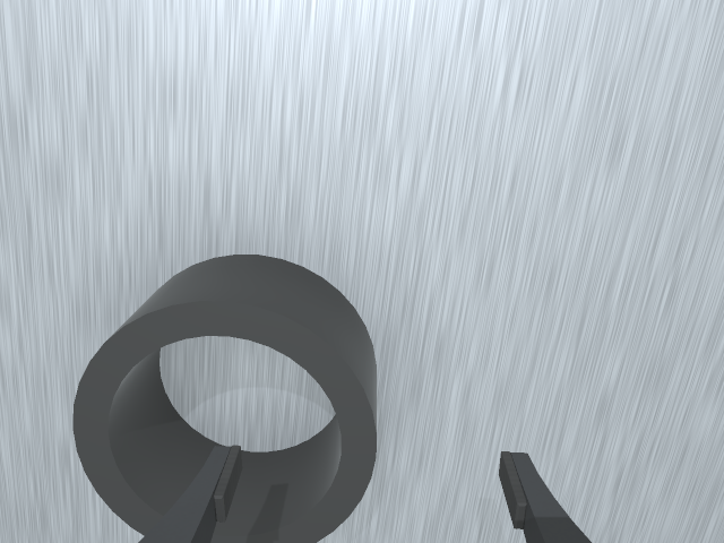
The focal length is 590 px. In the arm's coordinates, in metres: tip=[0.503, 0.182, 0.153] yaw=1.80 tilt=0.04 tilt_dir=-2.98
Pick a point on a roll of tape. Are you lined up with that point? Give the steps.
Roll of tape: pixel (169, 453)
Going straight down, the gripper lands at: (371, 334)
Gap right in the picture: about -0.077 m
Gap up in the picture: about -0.041 m
Picture right, in the arm's axes = (cos(yaw), sin(yaw)) = (cos(1.80), sin(1.80)) = (-0.227, 0.974)
Picture up, in the arm's axes = (-sin(yaw), cos(yaw)) = (-0.974, -0.227)
Move = gap right * picture right + gap up * picture up = -0.077 * (-0.227, 0.974) + (-0.041) * (-0.974, -0.227) = (0.057, -0.066) m
New position = tip + move = (0.503, 0.182) + (0.057, -0.066) = (0.560, 0.116) m
Length of the move = sqrt(0.057^2 + (-0.066)^2) = 0.087 m
Lined up (within 0.02 m)? 0.087 >= 0.02, so no
